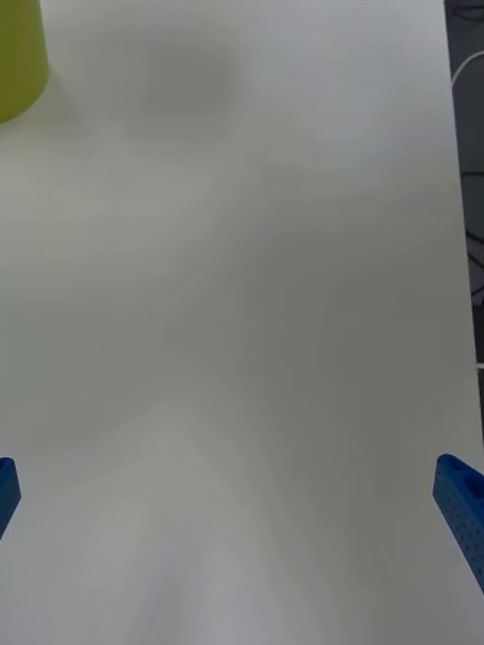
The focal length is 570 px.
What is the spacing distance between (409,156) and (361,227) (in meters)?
0.104

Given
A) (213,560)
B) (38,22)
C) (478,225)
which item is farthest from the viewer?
(478,225)

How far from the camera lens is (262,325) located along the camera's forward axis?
1.452ft

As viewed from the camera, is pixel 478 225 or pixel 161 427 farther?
pixel 478 225

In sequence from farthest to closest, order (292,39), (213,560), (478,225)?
1. (478,225)
2. (292,39)
3. (213,560)

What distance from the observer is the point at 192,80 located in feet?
1.860

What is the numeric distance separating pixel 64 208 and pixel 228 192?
14.4 cm

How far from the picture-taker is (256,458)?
1.298 ft

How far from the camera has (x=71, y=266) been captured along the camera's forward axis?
0.459m

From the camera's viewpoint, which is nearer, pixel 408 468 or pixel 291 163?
pixel 408 468

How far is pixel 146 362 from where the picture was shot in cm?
42.3

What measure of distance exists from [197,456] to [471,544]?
0.867ft

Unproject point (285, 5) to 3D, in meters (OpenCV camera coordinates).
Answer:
(0.049, -0.359, 0.632)

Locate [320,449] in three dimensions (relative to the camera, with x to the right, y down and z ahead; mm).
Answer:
(55, 89, 401)

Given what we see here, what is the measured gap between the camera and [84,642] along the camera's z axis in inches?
13.48

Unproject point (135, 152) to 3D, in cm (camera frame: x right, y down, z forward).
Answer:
(-9.9, -15.7, 51.8)

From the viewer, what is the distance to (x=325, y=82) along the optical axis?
577 mm

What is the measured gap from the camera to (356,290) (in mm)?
461

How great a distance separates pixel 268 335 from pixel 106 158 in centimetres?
22.8

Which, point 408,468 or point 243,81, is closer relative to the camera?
point 408,468

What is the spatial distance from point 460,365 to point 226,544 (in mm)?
220

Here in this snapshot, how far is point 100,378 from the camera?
0.416 meters

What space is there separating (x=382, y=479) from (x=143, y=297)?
0.223m
